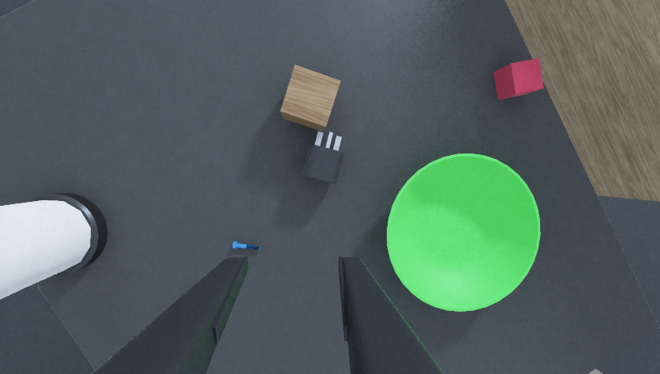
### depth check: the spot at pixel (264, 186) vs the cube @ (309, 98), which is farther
spot at pixel (264, 186)

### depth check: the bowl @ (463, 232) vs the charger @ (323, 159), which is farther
bowl

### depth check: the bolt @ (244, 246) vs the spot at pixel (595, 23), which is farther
spot at pixel (595, 23)

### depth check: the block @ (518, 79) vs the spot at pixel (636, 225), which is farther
spot at pixel (636, 225)

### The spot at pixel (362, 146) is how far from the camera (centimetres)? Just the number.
39

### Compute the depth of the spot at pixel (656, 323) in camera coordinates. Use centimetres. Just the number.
43

